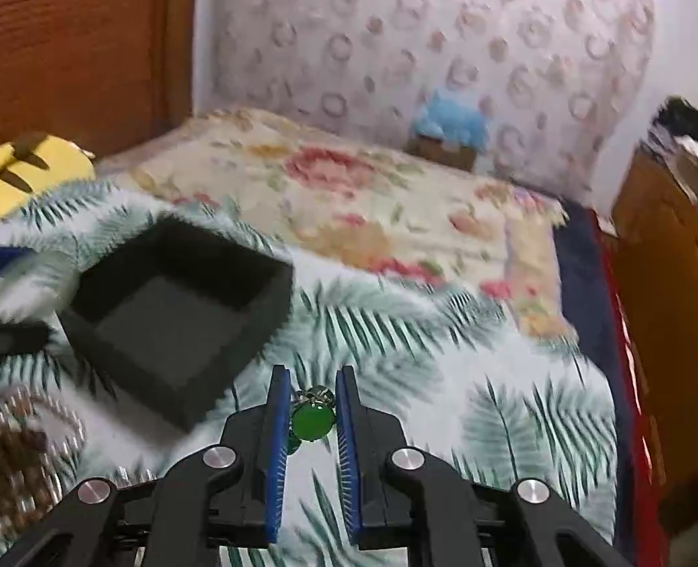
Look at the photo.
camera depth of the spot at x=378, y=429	0.09 metres
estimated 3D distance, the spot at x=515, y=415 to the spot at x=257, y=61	2.24 metres
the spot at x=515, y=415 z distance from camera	0.28 metres
